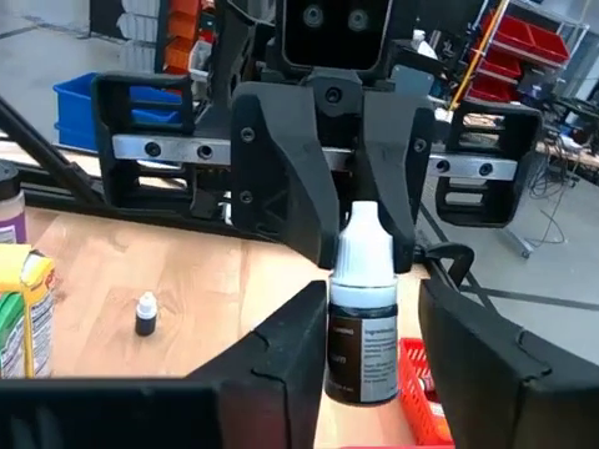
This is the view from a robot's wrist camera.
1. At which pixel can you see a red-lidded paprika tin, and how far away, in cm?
The camera can't see the red-lidded paprika tin from here.
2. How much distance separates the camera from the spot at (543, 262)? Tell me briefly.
Approximately 269.3cm.
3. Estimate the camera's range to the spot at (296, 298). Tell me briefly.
Estimated at 9.2cm.
